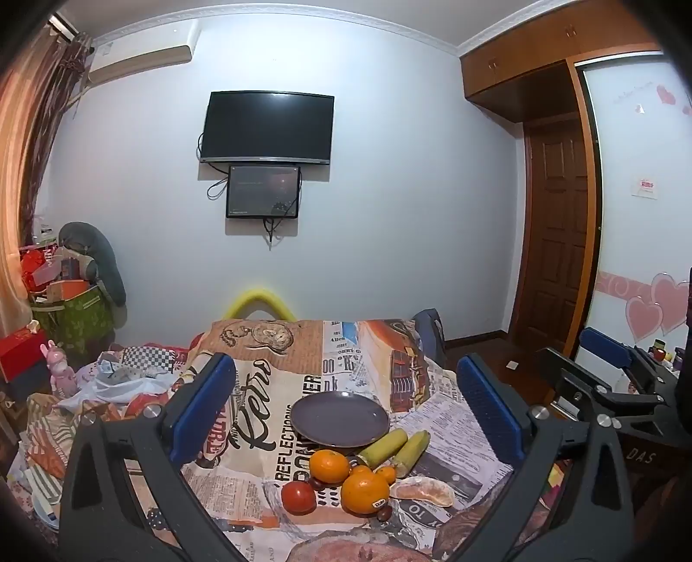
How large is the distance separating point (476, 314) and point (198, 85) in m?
2.658

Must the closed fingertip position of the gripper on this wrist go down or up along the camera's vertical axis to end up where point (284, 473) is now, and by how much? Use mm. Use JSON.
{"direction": "down", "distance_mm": 277}

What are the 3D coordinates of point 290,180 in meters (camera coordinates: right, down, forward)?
(-0.303, -0.528, 1.339)

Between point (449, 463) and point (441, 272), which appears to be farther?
point (441, 272)

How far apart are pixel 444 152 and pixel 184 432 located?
1.995m

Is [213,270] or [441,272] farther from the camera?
[441,272]

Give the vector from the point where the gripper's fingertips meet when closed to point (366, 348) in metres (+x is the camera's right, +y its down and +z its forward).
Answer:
(0.056, 0.167, 0.623)

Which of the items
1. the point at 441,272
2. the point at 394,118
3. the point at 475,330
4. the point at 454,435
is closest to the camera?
the point at 454,435

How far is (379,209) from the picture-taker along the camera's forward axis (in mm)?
1603

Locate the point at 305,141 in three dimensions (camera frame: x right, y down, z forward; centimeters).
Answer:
(-22.6, -75.8, 132.4)

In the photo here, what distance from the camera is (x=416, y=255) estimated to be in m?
1.743

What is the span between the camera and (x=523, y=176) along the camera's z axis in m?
1.857

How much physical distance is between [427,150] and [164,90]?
1799mm

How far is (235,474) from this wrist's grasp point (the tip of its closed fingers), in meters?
0.358

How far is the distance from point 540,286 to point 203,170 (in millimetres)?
2553

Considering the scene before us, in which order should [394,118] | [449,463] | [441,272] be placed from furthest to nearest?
1. [441,272]
2. [394,118]
3. [449,463]

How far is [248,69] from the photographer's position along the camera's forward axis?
3.841ft

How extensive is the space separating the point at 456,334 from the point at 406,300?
24.59 inches

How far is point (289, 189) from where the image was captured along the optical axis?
53.11 inches

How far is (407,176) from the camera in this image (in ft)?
5.288

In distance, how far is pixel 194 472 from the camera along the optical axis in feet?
0.950

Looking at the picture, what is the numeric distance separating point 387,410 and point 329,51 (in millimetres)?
1942

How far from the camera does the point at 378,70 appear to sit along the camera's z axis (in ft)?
4.559

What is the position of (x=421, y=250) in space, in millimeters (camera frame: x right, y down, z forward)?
(508, -190, 1751)

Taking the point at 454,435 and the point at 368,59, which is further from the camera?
the point at 368,59

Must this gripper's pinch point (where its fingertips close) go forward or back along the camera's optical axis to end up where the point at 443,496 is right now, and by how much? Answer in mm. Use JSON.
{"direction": "forward", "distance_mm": 149}

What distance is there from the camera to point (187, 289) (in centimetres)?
135.8
